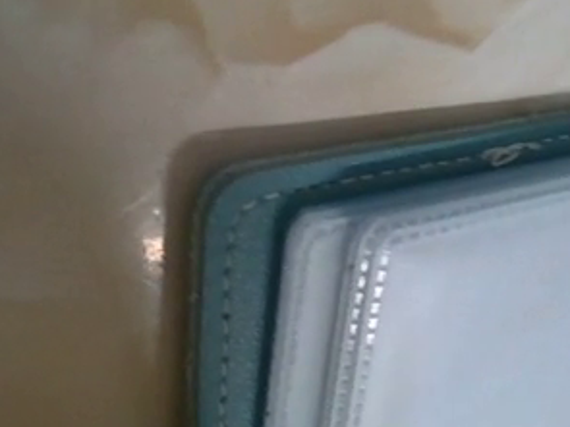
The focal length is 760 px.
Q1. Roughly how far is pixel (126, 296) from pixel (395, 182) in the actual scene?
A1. 1.3 in

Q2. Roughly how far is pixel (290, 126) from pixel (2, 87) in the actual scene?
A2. 1.3 in

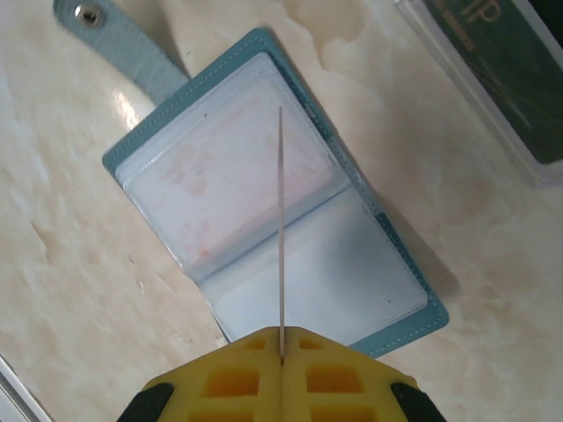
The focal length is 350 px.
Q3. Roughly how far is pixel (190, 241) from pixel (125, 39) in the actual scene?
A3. 3.7 in

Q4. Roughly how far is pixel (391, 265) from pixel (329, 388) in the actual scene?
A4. 3.6 in

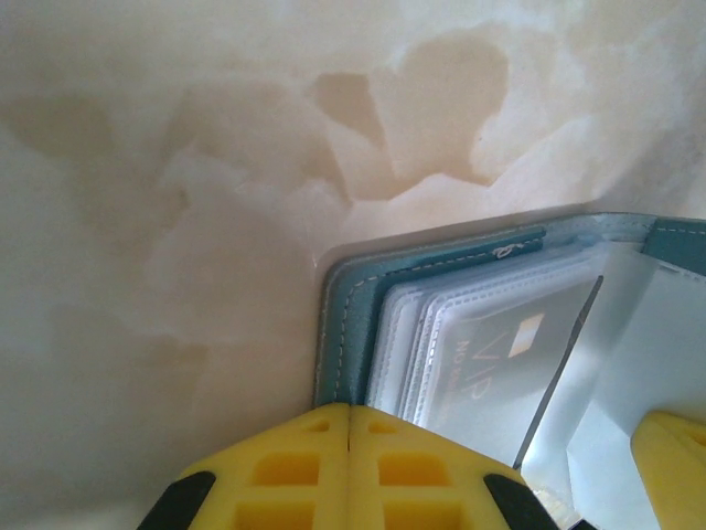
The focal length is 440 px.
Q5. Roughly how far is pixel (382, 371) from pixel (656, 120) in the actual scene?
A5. 4.0 in

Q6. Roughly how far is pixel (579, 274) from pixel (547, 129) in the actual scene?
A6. 1.5 in

